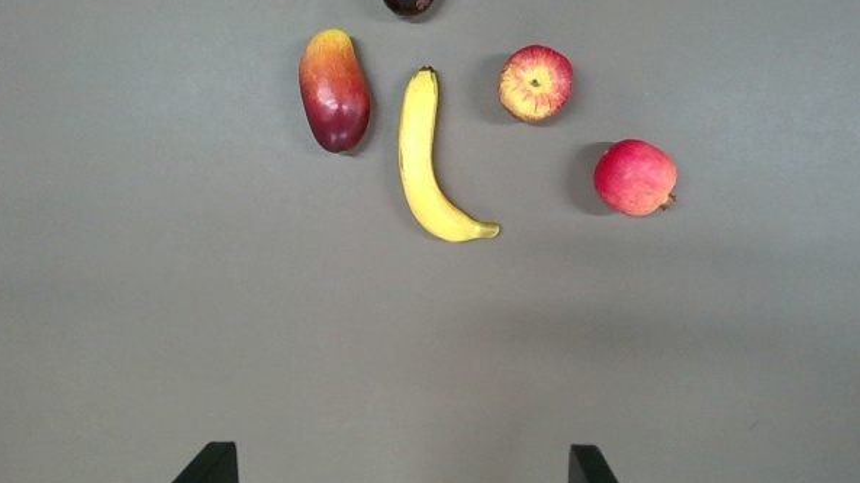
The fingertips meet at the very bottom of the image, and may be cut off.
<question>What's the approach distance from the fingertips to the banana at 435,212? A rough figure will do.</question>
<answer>44cm.</answer>
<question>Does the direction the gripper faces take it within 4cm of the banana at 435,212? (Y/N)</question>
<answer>N.</answer>
